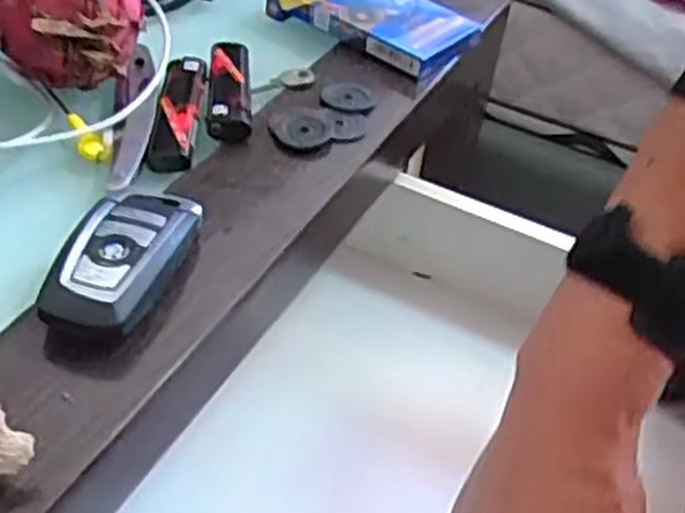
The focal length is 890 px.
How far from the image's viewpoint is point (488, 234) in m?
0.538

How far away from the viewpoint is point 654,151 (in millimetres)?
361

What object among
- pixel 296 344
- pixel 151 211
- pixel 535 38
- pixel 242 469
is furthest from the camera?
pixel 535 38

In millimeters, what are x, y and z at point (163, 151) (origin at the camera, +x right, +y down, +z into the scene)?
(-77, -45, 379)

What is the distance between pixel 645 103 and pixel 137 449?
1.718 ft

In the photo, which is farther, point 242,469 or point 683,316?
point 242,469

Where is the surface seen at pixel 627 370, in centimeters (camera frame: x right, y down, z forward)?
(10.9, 4.4, 34.7)

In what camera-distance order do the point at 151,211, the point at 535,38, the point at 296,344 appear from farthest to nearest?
1. the point at 535,38
2. the point at 296,344
3. the point at 151,211

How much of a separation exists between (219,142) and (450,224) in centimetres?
19.8

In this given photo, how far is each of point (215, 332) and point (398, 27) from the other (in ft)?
0.720

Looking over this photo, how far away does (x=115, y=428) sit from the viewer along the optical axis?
0.920 feet

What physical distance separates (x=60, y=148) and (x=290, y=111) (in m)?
0.105

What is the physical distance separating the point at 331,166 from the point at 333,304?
0.562 feet

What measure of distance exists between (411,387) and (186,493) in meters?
0.145

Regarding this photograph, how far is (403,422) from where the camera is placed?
50.1 centimetres

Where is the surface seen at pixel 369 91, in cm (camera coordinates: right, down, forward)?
(1.3, -8.2, 44.2)

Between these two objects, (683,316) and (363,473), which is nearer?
(683,316)

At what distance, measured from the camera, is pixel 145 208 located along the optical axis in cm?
33.6

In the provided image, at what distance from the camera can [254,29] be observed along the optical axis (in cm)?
48.9

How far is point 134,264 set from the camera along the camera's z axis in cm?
30.9

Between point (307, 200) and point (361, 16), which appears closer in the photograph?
point (307, 200)

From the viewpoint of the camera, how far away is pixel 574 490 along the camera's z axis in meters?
0.349

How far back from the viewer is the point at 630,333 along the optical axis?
1.134 feet
